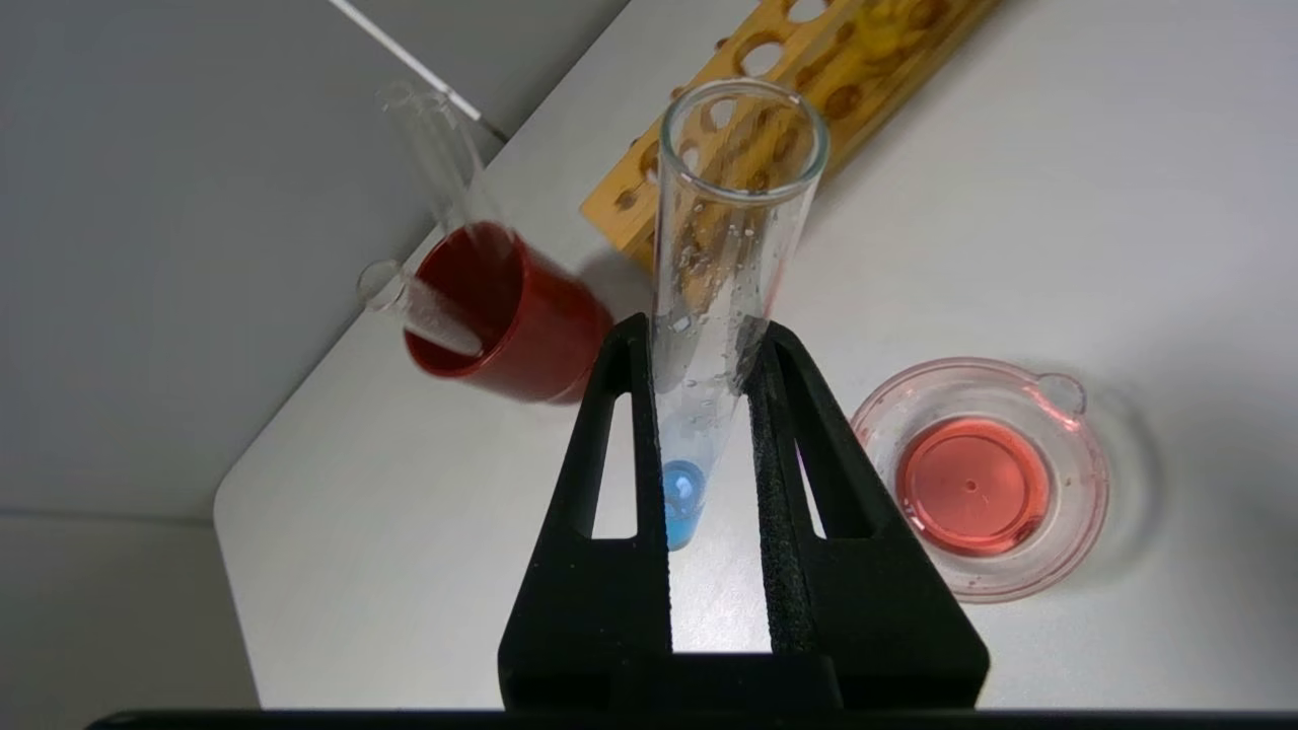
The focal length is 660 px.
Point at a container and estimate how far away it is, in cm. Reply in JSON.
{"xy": [1079, 507], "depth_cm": 24.9}
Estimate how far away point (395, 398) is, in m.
0.457
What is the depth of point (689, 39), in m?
0.413
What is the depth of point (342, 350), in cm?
50.3
